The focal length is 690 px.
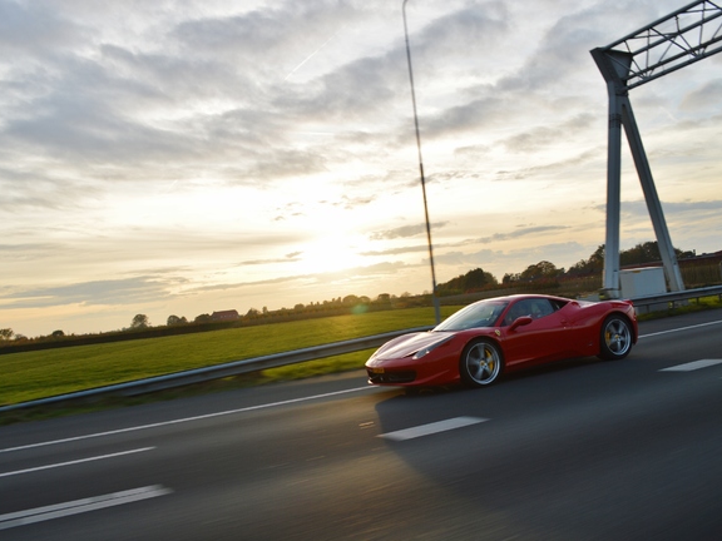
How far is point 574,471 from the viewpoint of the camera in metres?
4.87

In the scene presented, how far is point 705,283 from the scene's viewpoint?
36.4 m

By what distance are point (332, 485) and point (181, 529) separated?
1179mm

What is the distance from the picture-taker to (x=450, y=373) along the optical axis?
8.95 meters

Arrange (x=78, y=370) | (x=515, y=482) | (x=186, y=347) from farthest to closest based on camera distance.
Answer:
(x=186, y=347) > (x=78, y=370) > (x=515, y=482)

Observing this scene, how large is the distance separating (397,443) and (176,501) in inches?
82.6

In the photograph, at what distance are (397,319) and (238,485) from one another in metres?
24.3

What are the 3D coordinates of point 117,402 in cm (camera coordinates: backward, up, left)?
(-1166, -226, 416)

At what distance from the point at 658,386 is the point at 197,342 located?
72.1ft

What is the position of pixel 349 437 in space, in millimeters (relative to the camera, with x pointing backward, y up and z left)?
(-6647, -1618, 116)

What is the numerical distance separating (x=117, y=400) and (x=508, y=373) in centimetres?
659

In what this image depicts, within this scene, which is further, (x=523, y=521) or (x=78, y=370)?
(x=78, y=370)

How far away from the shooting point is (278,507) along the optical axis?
177 inches

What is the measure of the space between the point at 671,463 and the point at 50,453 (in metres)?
6.13

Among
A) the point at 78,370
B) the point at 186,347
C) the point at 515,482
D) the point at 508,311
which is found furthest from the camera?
the point at 186,347

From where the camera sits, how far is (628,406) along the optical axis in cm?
706

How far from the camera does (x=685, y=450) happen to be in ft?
17.1

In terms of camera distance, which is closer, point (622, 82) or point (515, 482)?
point (515, 482)

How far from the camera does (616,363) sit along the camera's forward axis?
10.4 meters

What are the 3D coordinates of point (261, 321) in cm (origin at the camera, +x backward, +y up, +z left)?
(-3765, -279, 547)

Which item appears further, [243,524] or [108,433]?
[108,433]

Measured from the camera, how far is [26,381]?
59.0ft

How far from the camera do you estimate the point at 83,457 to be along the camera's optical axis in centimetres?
692
